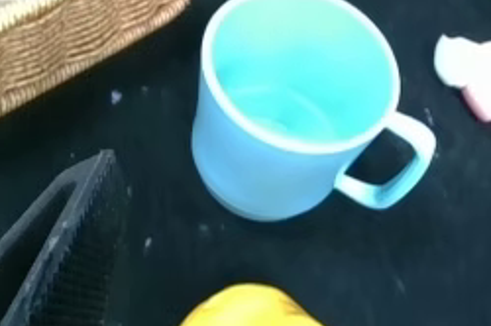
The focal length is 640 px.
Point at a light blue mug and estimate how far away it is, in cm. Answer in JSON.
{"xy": [299, 65], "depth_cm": 30.4}
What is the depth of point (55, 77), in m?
0.316
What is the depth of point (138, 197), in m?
0.309
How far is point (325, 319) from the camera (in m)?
0.308
